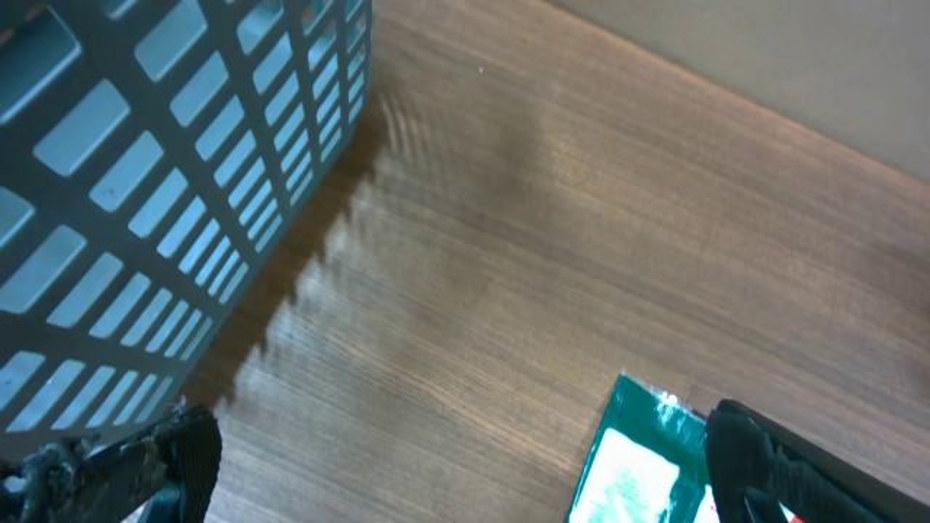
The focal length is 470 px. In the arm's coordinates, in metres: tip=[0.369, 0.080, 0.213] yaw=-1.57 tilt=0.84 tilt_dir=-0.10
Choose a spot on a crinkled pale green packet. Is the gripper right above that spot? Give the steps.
Crinkled pale green packet: pixel (644, 480)
Going straight down, the gripper lands at: (423, 441)
Offset right in the image ~ 0.144 m
Offset up in the image ~ -0.022 m
Image right, in the arm's axes = (cos(yaw), sin(yaw)) = (cos(-1.57), sin(-1.57)) = (0.001, -1.000)
Image up, in the arm's axes = (-sin(yaw), cos(yaw)) = (1.000, 0.001)
Move = offset right * image right + offset up * image up = 0.144 * (0.001, -1.000) + (-0.022) * (1.000, 0.001) = (-0.022, -0.144) m
Goal = tip + move = (0.369, 0.080) + (-0.022, -0.144) = (0.347, -0.064) m
Distance to move = sqrt((-0.022)**2 + (-0.144)**2) = 0.146 m
Lined up (within 0.02 m)? 0.146 >= 0.02, so no
